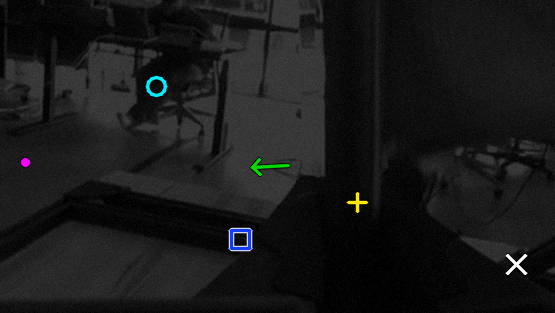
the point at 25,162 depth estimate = 3.370 m
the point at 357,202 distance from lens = 0.079 m
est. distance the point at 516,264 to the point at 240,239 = 0.319 m
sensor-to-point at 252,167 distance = 3.488 m
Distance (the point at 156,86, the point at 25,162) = 1.018 m
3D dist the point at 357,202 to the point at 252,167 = 3.415 m
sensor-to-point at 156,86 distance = 3.706 m
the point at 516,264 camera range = 0.548 m
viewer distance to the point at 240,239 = 0.616 m
